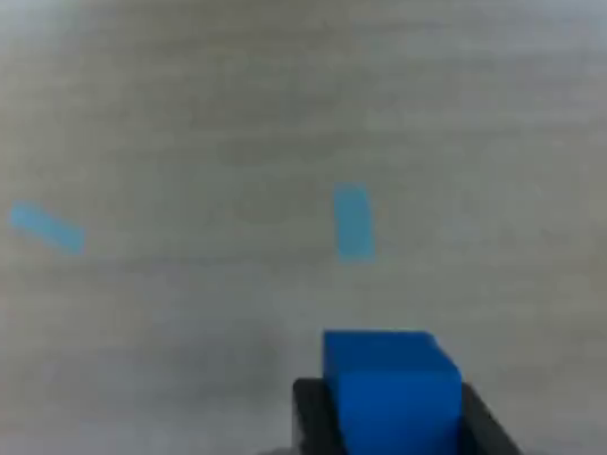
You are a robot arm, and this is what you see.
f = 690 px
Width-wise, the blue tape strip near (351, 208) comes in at 11 mm.
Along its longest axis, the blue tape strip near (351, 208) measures 23 mm.
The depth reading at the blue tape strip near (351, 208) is 209 mm.
